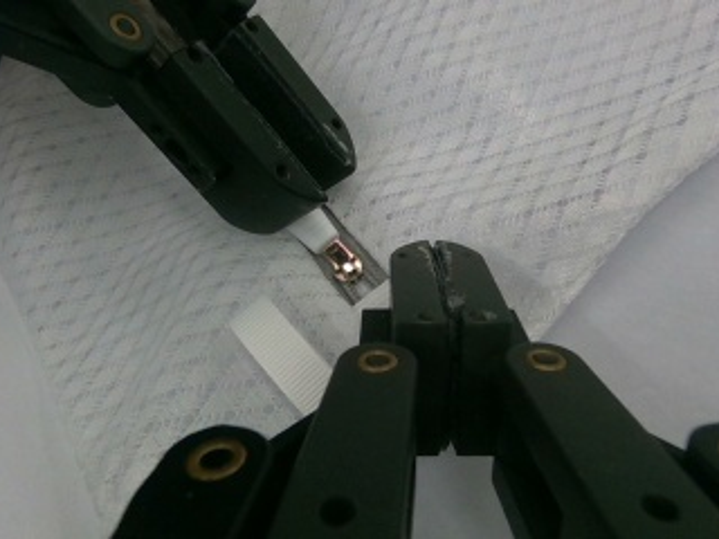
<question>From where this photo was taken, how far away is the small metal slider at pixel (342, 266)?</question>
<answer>roughly 12 centimetres</answer>
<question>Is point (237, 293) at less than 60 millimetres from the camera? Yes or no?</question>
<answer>no</answer>
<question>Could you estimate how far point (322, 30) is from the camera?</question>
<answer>roughly 15 centimetres</answer>
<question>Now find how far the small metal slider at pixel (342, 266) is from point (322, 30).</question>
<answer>roughly 8 centimetres</answer>
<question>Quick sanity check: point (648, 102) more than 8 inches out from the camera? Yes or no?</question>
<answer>no</answer>
